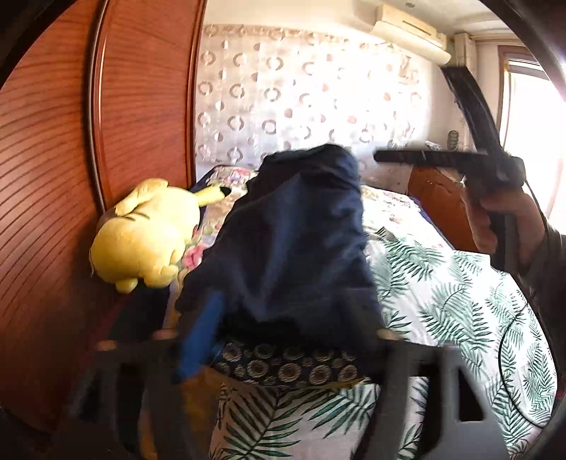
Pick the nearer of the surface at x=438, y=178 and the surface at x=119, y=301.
The surface at x=119, y=301.
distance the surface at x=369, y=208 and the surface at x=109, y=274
124.0 centimeters.
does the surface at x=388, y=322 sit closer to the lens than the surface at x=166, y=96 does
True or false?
True.
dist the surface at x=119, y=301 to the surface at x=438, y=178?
232.4 centimeters.
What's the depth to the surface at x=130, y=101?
49.7 centimeters.
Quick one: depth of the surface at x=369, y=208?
117.7 centimeters.
